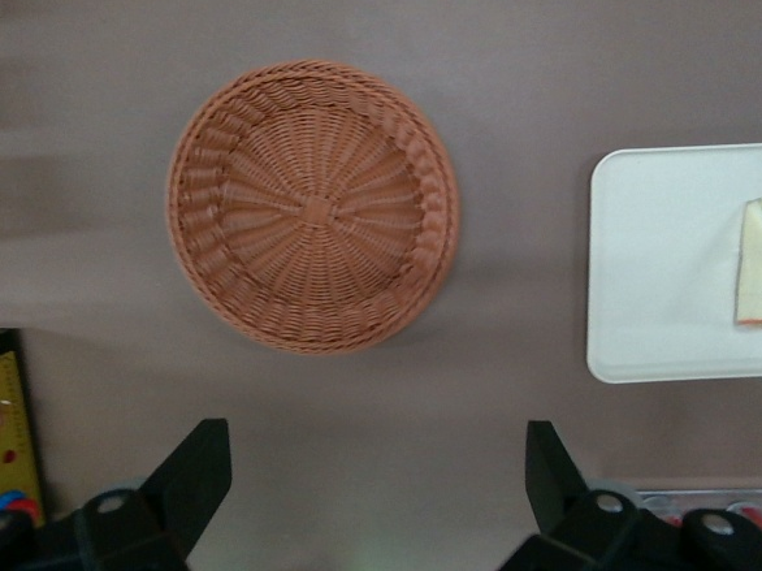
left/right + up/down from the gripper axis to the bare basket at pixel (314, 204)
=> 9.8 cm left, then 5.4 cm up
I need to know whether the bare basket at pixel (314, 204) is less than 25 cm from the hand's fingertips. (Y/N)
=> N
